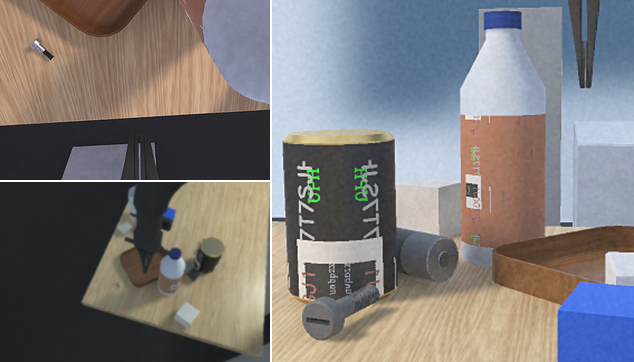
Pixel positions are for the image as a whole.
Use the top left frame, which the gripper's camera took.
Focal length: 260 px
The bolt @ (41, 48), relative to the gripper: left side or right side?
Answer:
Left
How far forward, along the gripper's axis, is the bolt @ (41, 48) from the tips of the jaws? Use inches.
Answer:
5.1 inches
